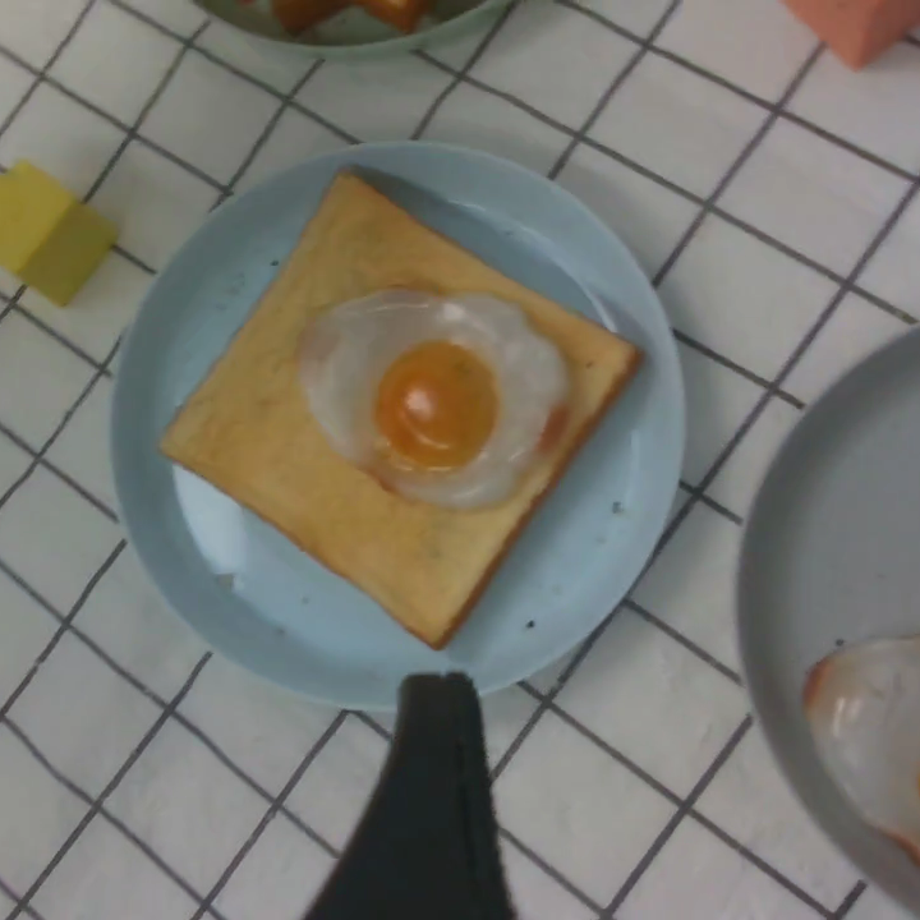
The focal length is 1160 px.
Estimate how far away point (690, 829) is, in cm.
33.7
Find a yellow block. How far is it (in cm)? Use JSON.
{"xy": [26, 221], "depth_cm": 40.1}
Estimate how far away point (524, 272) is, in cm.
38.1
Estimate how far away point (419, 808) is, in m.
0.088
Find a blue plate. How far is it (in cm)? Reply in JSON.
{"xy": [260, 598], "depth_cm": 38.5}
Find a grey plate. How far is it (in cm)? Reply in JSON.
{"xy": [918, 525], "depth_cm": 33.5}
